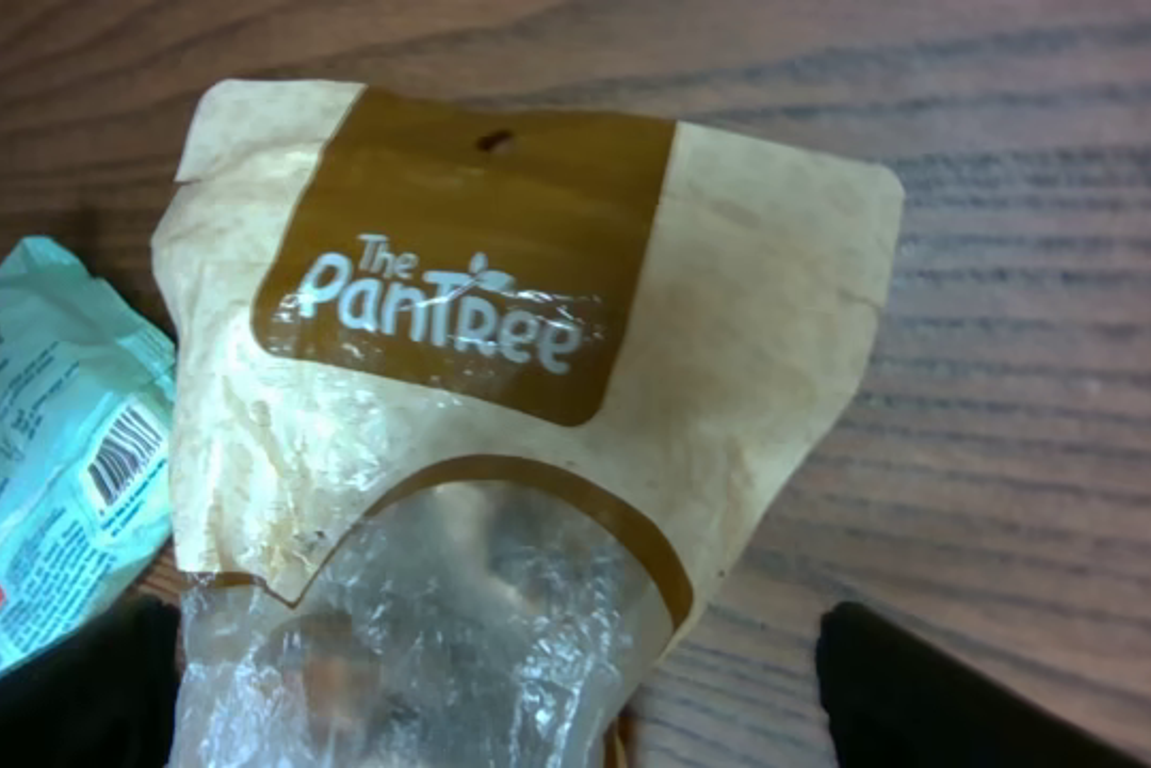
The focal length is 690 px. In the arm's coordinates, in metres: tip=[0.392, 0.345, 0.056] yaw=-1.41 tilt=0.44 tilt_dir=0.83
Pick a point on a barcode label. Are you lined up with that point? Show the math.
Barcode label: pixel (131, 444)
Where the gripper would land: (560, 566)
Offset right in the picture ≈ -0.110 m
Offset up in the picture ≈ 0.012 m
Picture right, in the arm's axes = (cos(yaw), sin(yaw)) = (cos(-1.41), sin(-1.41)) = (0.160, -0.987)
Picture up, in the arm's axes = (-sin(yaw), cos(yaw)) = (0.987, 0.160)
Move = offset right * picture right + offset up * picture up = -0.110 * (0.160, -0.987) + 0.012 * (0.987, 0.160) = (-0.006, 0.110) m
Target = tip + move = (0.392, 0.345) + (-0.006, 0.110) = (0.386, 0.455) m
Distance to move = sqrt((-0.006)^2 + 0.110^2) = 0.110 m
Lined up (within 0.02 m)? 0.110 >= 0.02, so no
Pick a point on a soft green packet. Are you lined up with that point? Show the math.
Soft green packet: pixel (7, 525)
Where the gripper would land: (560, 566)
Offset right in the picture ≈ -0.149 m
Offset up in the picture ≈ -0.011 m, ignoring height (the point only appears above the landing spot because of the viewpoint)
Picture right, in the arm's axes = (cos(yaw), sin(yaw)) = (cos(-1.41), sin(-1.41)) = (0.160, -0.987)
Picture up, in the arm's axes = (-sin(yaw), cos(yaw)) = (0.987, 0.160)
Move = offset right * picture right + offset up * picture up = -0.149 * (0.160, -0.987) + (-0.011) * (0.987, 0.160) = (-0.035, 0.145) m
Target = tip + move = (0.392, 0.345) + (-0.035, 0.145) = (0.357, 0.490) m
Distance to move = sqrt((-0.035)^2 + 0.145^2) = 0.149 m
Lined up (within 0.02 m)? 0.149 >= 0.02, so no
